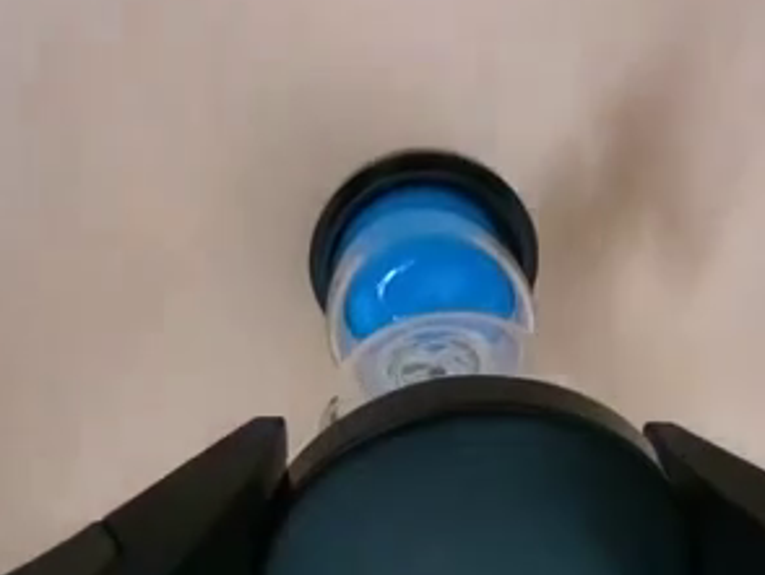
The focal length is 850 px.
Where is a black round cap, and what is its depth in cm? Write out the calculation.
Pixel: (480, 565)
Endpoints: (266, 561), (688, 561)
Span in the image = 688 - 266 = 422 px
Real span ~ 4.4 cm
Depth = focal length * real span / span in the image = 850 * 4.4 / 422 = 8.9 cm
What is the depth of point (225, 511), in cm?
7.8
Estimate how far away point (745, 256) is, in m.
0.210
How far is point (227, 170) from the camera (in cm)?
19.2
